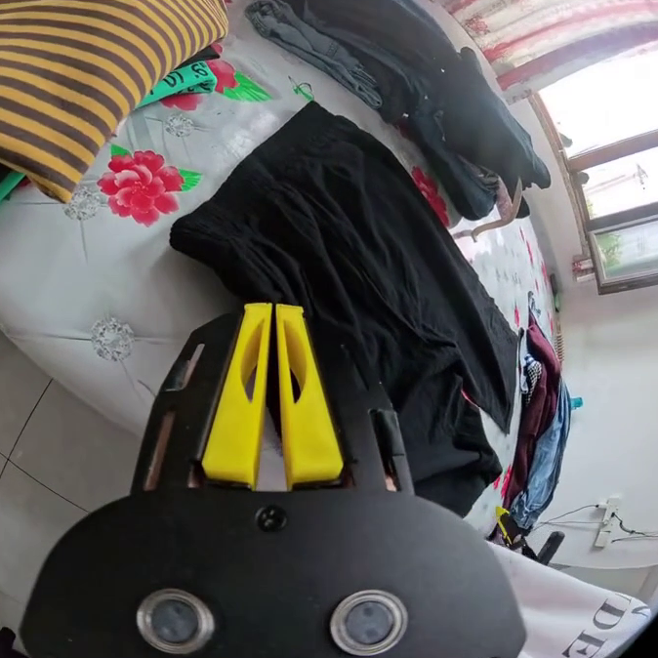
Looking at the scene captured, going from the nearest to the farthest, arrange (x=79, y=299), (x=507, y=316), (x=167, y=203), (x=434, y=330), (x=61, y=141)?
(x=61, y=141) < (x=79, y=299) < (x=167, y=203) < (x=434, y=330) < (x=507, y=316)

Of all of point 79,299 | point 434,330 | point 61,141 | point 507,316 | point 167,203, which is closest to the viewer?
point 61,141

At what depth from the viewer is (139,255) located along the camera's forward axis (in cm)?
20.6

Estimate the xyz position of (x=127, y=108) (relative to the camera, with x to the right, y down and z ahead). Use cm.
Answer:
(-14.2, -16.3, 12.2)

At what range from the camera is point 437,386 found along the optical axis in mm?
485

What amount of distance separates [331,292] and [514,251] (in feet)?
4.04

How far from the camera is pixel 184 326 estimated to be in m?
0.23

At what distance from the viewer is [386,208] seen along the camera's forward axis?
1.429 ft

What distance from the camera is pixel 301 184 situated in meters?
0.31

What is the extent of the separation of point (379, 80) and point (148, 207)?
1.857ft

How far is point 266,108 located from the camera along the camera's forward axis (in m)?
0.31

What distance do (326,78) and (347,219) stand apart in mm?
364

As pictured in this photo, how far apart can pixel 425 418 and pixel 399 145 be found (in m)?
0.57

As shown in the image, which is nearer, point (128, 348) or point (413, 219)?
point (128, 348)

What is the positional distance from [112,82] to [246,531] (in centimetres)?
24.9

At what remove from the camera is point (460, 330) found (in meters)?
0.58

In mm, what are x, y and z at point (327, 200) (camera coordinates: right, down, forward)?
(2, -164, 330)

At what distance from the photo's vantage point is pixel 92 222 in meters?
0.17

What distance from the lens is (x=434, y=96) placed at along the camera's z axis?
478 millimetres

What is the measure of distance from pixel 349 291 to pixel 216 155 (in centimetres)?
24.2

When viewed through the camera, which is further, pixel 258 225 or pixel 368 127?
pixel 368 127

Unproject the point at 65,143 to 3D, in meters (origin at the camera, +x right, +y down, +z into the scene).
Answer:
(-0.163, -0.117, 0.093)

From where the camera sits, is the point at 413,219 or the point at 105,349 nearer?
the point at 105,349
